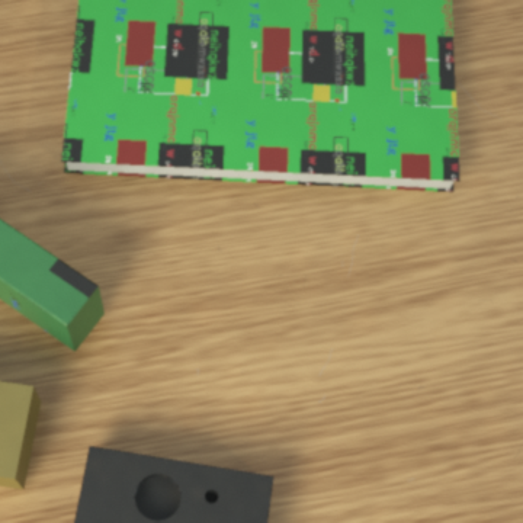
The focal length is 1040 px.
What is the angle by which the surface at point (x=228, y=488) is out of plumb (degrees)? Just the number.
90
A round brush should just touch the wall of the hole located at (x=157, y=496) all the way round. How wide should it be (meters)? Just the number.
0.02
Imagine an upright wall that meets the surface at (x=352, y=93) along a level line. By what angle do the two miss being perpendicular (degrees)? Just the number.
0
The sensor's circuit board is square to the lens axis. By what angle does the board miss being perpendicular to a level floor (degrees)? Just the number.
68
